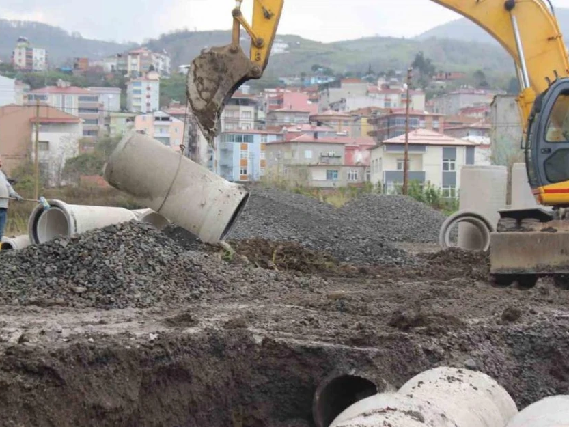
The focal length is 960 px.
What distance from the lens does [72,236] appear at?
9.49 meters

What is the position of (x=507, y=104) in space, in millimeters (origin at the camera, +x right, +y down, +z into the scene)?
(11756, -5737, 51262)

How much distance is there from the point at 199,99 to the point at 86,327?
4.80 m

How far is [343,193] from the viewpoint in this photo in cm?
3499

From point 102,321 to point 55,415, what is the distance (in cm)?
161

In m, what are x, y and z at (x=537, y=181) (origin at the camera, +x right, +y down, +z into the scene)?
(2.81, -0.36, 10.79)

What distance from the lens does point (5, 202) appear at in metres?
11.6

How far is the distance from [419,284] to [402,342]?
3.97 m

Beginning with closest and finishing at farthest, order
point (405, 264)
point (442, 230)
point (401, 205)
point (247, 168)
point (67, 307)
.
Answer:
point (67, 307) < point (405, 264) < point (442, 230) < point (401, 205) < point (247, 168)

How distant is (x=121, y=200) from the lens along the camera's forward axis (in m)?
29.1

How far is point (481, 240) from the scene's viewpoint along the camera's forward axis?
1620cm

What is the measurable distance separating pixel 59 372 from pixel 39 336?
51 cm

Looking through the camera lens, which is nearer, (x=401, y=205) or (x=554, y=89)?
(x=554, y=89)

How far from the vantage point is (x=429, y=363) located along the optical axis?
6757 millimetres

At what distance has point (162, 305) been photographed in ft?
28.0

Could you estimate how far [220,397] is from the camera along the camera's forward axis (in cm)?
665

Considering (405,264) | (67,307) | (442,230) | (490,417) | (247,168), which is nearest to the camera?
(490,417)

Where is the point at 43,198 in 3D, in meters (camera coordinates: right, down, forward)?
(-3.13, -0.20, 12.41)

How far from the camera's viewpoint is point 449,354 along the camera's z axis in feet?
22.5

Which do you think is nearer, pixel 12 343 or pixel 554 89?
pixel 12 343

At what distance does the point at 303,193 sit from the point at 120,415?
80.0ft

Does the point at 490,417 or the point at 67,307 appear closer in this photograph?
the point at 490,417

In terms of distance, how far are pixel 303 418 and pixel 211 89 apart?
5.42 metres
